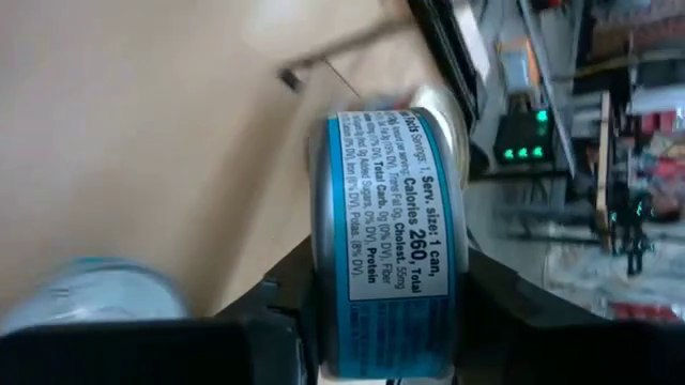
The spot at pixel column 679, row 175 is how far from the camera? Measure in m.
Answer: 2.789 meters
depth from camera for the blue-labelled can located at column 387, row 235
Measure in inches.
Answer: 3.0 inches
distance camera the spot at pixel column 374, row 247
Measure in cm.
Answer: 7.6 centimeters
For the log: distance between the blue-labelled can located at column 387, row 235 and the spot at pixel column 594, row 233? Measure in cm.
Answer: 373.7 centimeters
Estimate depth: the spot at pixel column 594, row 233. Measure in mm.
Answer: 3047 millimeters
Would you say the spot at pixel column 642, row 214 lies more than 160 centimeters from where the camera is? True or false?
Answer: true
